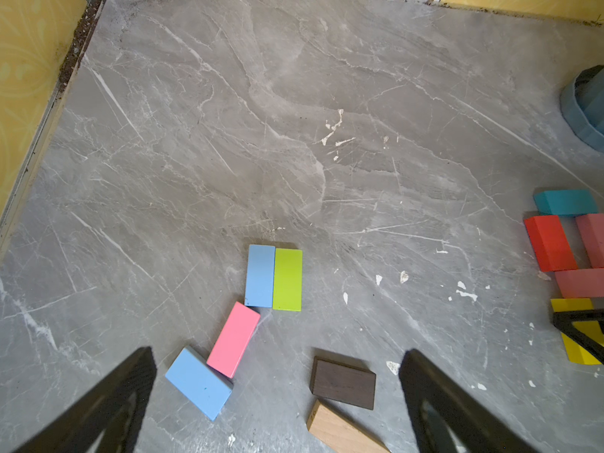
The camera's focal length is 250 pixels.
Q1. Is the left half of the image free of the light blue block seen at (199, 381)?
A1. no

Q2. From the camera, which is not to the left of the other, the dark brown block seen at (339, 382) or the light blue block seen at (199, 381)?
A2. the dark brown block

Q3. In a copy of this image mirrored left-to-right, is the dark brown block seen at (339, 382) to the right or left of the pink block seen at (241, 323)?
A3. left

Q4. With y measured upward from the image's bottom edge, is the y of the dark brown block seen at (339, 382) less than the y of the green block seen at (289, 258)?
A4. yes

